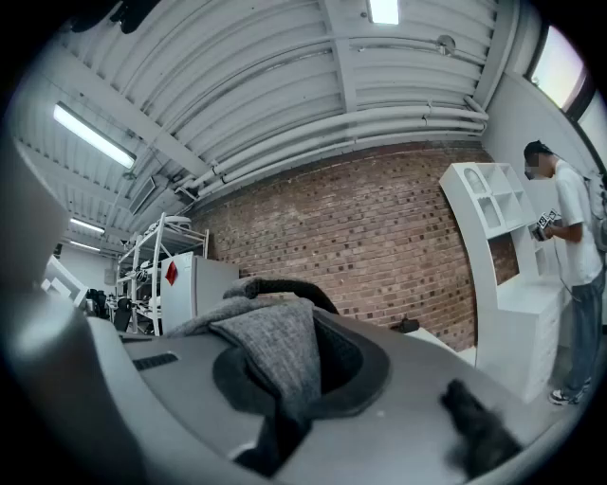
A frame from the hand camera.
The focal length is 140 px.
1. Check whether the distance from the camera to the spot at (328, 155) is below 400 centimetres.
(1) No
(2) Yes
2
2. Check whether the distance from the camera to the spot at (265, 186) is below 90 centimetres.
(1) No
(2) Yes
1
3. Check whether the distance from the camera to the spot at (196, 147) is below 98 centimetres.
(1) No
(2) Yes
1
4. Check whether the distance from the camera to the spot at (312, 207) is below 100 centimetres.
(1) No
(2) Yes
1
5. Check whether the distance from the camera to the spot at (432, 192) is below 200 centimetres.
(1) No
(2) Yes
2
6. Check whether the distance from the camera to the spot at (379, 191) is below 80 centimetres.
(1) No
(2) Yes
1
